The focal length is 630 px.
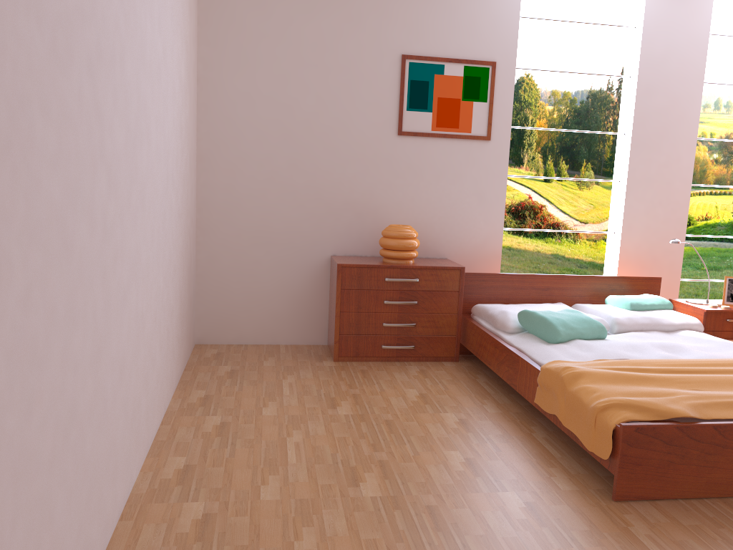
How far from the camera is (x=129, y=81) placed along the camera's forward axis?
207 cm

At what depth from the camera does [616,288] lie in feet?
14.3

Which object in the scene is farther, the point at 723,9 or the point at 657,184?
the point at 723,9

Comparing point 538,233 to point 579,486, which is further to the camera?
point 538,233

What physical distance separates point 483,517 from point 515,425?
0.92 meters

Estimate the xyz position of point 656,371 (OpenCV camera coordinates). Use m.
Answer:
(1.31, 0.44, 2.87)

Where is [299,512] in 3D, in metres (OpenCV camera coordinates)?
(-0.23, 0.81, 2.16)

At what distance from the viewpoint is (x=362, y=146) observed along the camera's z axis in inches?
166

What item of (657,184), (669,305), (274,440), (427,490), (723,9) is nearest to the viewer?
(427,490)

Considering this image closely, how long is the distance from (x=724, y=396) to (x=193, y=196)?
304cm

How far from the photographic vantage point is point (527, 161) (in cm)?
655

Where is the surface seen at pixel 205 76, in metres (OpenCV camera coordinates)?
(-1.01, -1.25, 3.99)

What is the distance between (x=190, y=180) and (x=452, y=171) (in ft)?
5.67

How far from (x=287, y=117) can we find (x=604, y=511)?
9.69 ft

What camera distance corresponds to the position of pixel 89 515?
1.71m

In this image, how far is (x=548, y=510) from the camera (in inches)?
88.6

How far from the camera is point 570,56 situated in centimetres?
642

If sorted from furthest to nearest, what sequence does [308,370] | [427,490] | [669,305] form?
[669,305], [308,370], [427,490]

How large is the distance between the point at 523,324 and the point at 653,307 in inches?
40.8

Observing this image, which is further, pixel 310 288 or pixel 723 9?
pixel 723 9

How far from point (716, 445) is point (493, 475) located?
2.73ft

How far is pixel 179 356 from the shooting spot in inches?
136

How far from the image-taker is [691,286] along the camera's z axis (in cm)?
665
